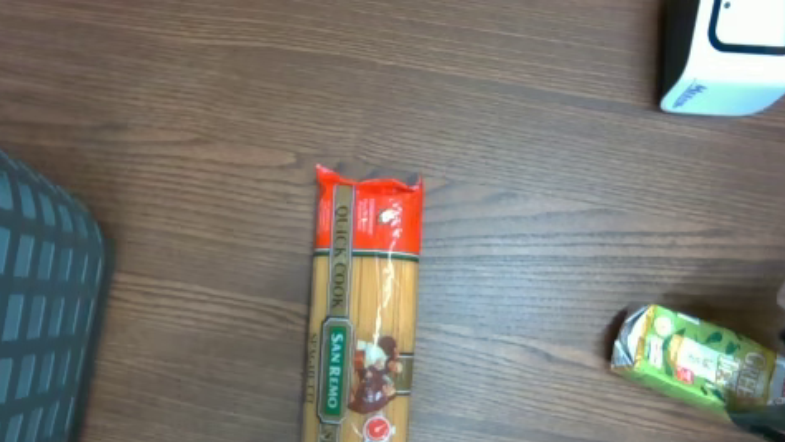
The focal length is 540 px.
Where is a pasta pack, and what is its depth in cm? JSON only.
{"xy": [368, 229], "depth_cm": 41.0}
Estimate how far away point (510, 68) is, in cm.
45.5
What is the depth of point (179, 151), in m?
0.446
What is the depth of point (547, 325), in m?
0.445
